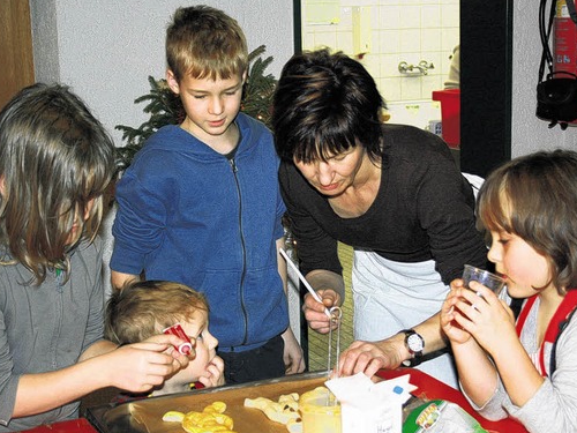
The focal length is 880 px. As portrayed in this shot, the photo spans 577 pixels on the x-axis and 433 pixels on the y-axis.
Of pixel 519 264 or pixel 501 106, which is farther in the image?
pixel 501 106

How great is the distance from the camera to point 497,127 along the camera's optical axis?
399 cm

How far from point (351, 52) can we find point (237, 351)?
5.10 m

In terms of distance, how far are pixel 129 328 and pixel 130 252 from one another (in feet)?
1.40

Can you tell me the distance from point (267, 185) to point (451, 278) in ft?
2.36

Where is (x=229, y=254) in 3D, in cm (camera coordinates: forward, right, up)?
(264, -18, -11)

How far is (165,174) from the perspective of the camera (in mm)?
2533

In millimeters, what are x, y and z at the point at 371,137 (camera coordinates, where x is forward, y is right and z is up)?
(2132, 200, 190)

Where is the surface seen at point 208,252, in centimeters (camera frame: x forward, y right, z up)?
(262, -24, -11)

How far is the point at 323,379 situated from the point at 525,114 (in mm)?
2333

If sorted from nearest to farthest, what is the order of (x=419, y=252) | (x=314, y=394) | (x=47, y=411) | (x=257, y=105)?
1. (x=314, y=394)
2. (x=47, y=411)
3. (x=419, y=252)
4. (x=257, y=105)

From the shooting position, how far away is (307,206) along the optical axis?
2443 millimetres

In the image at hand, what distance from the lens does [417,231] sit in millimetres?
2329

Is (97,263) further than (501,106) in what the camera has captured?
No

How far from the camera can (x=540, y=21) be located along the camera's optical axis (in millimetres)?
3811

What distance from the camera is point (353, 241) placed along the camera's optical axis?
7.98ft

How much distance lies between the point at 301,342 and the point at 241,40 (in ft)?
6.32

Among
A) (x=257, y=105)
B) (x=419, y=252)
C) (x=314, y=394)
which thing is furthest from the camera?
(x=257, y=105)

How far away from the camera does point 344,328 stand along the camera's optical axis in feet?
16.3

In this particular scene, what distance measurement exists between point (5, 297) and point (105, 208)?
0.29m

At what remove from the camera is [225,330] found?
2.67 m

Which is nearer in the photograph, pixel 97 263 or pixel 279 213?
pixel 97 263

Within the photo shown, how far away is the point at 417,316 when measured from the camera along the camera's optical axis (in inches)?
99.9
